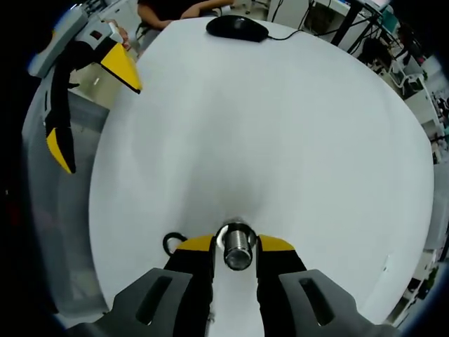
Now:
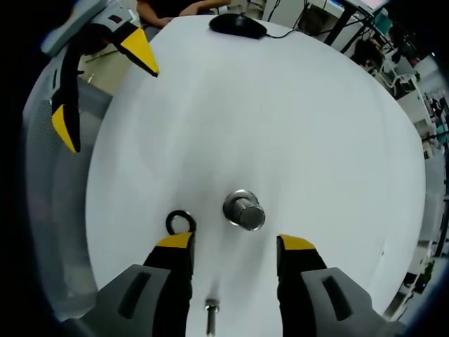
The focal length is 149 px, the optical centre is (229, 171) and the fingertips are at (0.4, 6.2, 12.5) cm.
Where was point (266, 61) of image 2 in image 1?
[267, 66]
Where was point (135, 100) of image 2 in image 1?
[131, 114]
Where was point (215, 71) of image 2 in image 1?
[213, 80]
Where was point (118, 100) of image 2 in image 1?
[114, 114]
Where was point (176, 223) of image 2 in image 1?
[171, 243]
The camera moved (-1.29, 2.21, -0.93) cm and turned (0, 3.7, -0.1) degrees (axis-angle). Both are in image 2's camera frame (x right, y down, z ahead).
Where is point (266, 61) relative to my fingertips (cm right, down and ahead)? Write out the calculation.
Match in image 1: (267, 66)
Lens distortion: too large to triangulate
Depth by eye ~ 18.4 cm
Right of the camera ~ 5.8 cm
Down from the camera ~ -17.5 cm
From the fingertips = (right, down, depth) - fingertips = (5.8, -17.5, 18.4) - (0.4, 6.2, 12.5) = (5.4, -23.7, 5.9) cm
Between the fingers? no
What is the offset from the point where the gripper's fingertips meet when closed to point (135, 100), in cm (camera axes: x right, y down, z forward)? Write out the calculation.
Match in image 1: (131, 114)
Lens distortion: large, but it has little effect on this depth
Corrected for the turn = (131, 114) rotated by (0, -3.7, 0.1) degrees = (117, 111)
Shift in x = 117 - 135 = -18 px
Pixels from centre = 117 - 229 = -112 px
Depth = (focal length * move right - pixels from centre * move ahead) / shift = (149 * (-1.29) - (-112) * (-0.93)) / (-18) = (-192.21 - 104.16) / (-18) = -296.37 / (-18) = 16.5 cm
Right of the camera ~ -13.7 cm
Down from the camera ~ -10.2 cm
From the fingertips = (right, down, depth) - fingertips = (-13.7, -10.2, 16.5) - (0.4, 6.2, 12.5) = (-14.1, -16.4, 4.0) cm
Between the fingers? no
